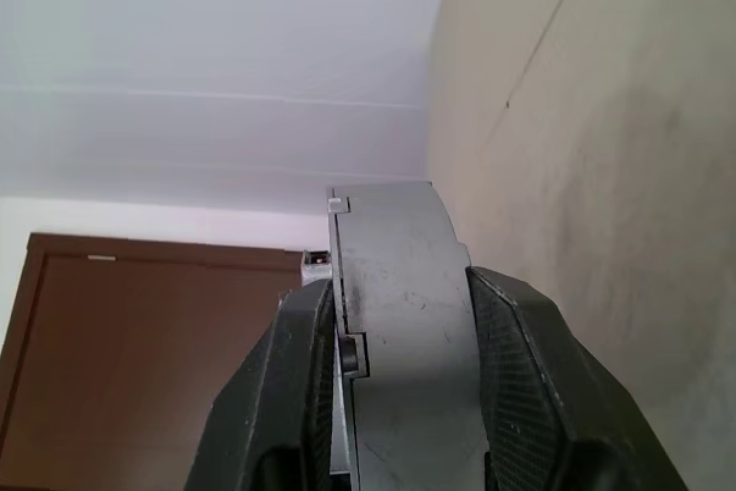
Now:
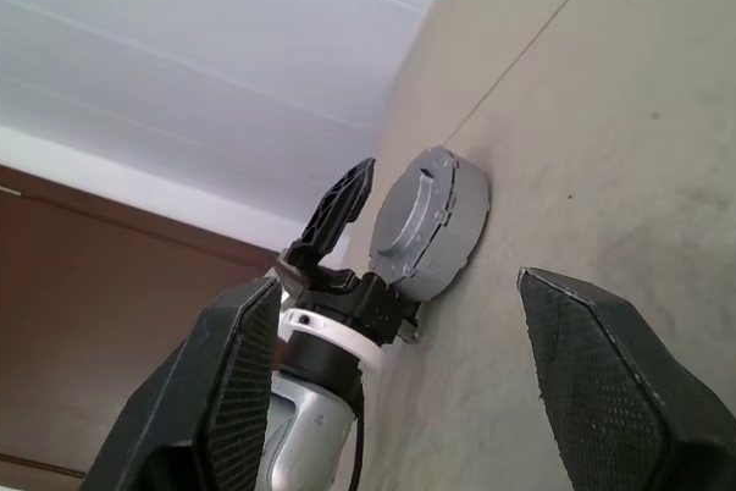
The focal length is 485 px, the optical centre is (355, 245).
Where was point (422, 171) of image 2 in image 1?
moved
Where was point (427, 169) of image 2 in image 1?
moved
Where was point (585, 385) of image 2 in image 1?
on the gripper
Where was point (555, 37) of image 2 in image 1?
out of view
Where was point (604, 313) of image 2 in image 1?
on the gripper
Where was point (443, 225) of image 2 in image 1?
moved
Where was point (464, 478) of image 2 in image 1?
out of view
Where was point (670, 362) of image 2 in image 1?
on the gripper
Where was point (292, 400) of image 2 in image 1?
hidden
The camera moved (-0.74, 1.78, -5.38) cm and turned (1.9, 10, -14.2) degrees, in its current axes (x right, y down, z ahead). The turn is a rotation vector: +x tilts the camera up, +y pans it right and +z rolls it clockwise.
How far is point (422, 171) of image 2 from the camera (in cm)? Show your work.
Same point in image 1: it moved, so can't triangulate
Estimated depth ~ 28.0 cm
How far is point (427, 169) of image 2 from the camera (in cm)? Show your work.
Same point in image 1: it moved, so can't triangulate
Estimated depth ~ 28.2 cm
